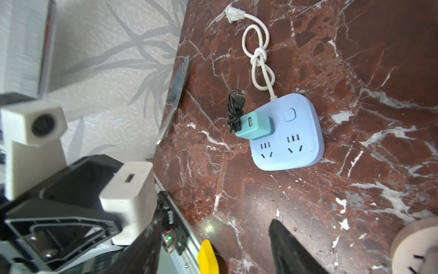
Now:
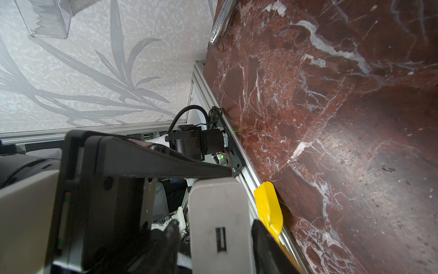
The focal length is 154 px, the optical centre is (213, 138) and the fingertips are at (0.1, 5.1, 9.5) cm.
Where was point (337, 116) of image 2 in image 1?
[226, 172]
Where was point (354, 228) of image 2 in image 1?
[253, 243]
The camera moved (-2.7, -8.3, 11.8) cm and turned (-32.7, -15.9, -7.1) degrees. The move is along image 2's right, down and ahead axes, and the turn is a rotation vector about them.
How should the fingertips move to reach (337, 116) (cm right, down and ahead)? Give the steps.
Same point in image 1: (226, 172)
Lens distortion: small
Corrected for the turn = (226, 172) rotated by (32.7, 15.9, 7.1) degrees = (275, 85)
Shift in x = 275 - 337 = -62 px
Pixels from centre = 275 - 213 = 62 px
Depth = (focal length * move right - pixels from centre * move ahead) / shift = (154 * (-2.7) - 62 * 11.8) / (-62) = (-415.8 - 731.6) / (-62) = -1147.4 / (-62) = 18.5 cm
Right of the camera: about 15.0 cm
Down from the camera: about -2.4 cm
From the fingertips = (right, down, depth) - fingertips = (15.0, -2.4, 18.5) - (0.1, 5.1, 9.5) = (14.9, -7.5, 9.0) cm
Between the fingers? no
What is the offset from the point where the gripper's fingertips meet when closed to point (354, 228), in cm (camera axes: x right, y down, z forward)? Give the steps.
Same point in image 1: (253, 243)
Lens distortion: small
Corrected for the turn = (253, 243) rotated by (32.7, 15.9, 7.1) degrees = (284, 152)
Shift in y = 152 - 228 = -76 px
Pixels from centre = 152 - 138 = 14 px
Depth = (focal length * move down - pixels from centre * move ahead) / shift = (154 * (-8.3) - 14 * 11.8) / (-76) = (-1278.2 - 165.2) / (-76) = -1443.4 / (-76) = 19.0 cm
Right of the camera: about 17.4 cm
Down from the camera: about 10.5 cm
From the fingertips = (right, down, depth) - fingertips = (17.4, 10.5, 19.0) - (0.1, 5.1, 9.5) = (17.3, 5.4, 9.5) cm
Between the fingers? no
